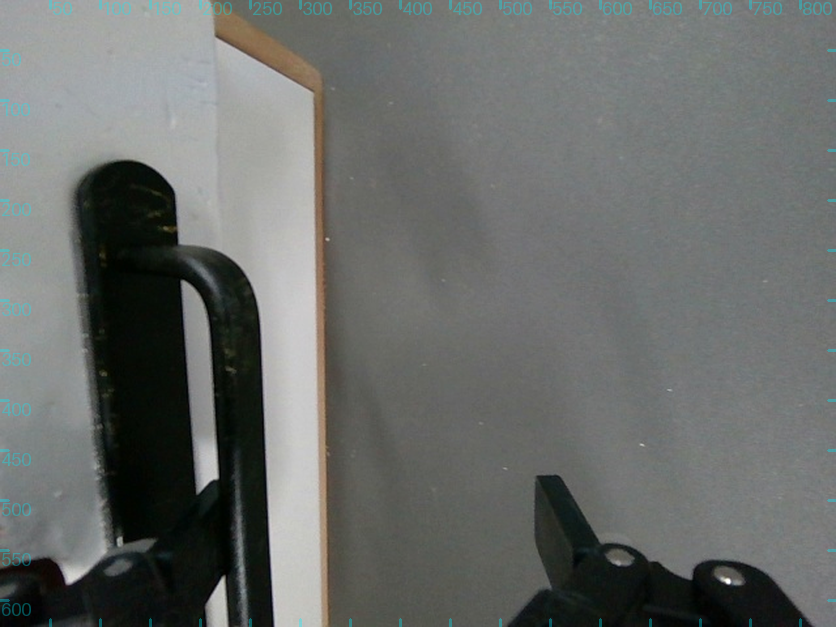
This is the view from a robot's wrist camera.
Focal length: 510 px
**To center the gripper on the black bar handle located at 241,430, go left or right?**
left

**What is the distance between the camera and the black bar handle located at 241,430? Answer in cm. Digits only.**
12.3

